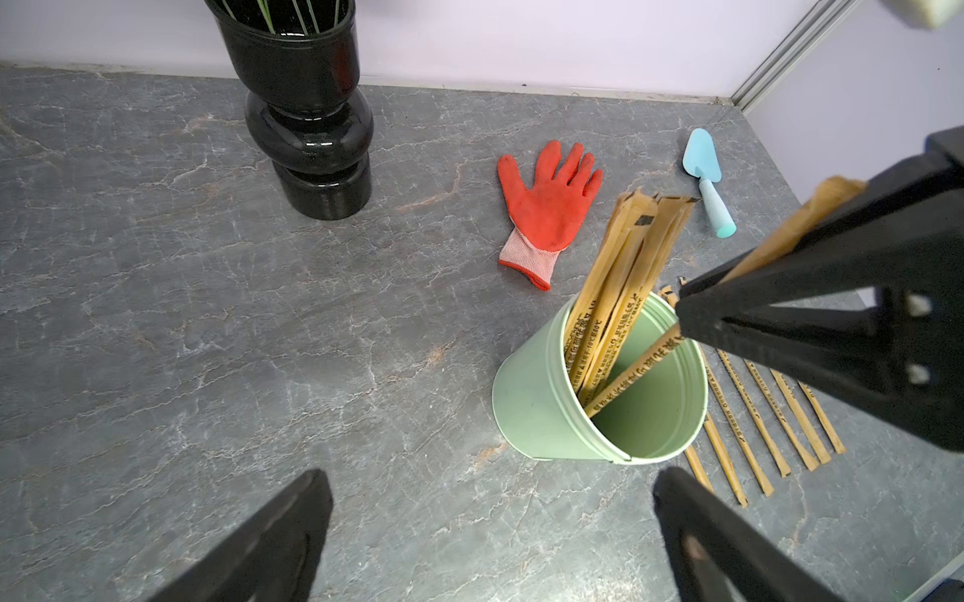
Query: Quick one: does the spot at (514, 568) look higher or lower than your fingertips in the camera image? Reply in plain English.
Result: The spot at (514, 568) is lower in the camera image.
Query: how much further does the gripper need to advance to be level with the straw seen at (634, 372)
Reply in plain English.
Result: Around 84 mm forward.
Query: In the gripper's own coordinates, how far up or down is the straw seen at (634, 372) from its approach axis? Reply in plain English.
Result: You'd move 30 mm down.
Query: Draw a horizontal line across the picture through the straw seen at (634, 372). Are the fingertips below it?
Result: Yes.
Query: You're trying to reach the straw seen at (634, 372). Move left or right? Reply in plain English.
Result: That's right.
